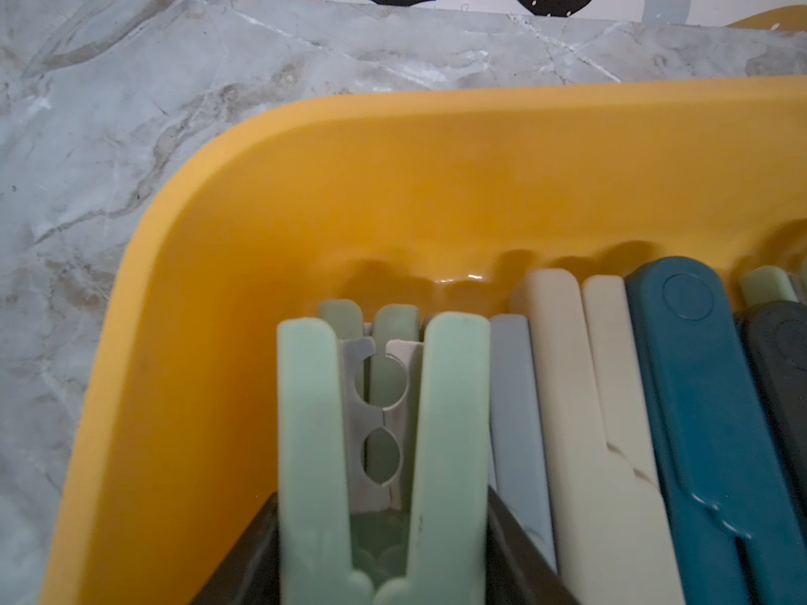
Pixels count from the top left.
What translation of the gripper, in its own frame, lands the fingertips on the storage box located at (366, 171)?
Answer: left by 2 mm / up by 78 mm / forward by 44 mm
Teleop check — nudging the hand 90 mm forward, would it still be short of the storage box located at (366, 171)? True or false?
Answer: false
